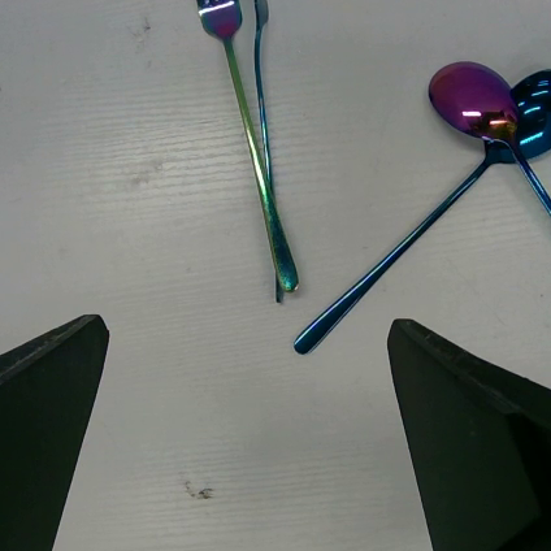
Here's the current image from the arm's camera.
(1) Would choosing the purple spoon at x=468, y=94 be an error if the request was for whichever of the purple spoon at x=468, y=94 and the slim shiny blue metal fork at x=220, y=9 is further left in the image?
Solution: yes
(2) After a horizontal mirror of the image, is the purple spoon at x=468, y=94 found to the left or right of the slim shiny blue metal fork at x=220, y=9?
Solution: left
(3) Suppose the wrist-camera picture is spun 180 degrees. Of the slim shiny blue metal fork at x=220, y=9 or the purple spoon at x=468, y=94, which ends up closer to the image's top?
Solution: the purple spoon
